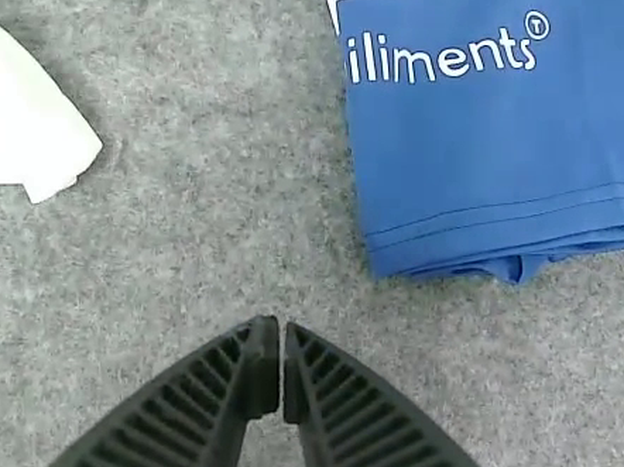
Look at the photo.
range to the folded blue shirt at pixel (508, 89) - 25.7 cm
direct distance the folded blue shirt at pixel (508, 89)–the spot at pixel (20, 380) - 21.5 cm
the spot at pixel (20, 380) camera distance - 22.7 cm
the spot at pixel (436, 34)–the spot at pixel (134, 86) distance - 12.5 cm
the spot at pixel (187, 462) camera distance - 9.3 cm
the spot at pixel (476, 40) depth from viewpoint - 26.1 cm
the spot at pixel (205, 385) depth estimate - 11.7 cm
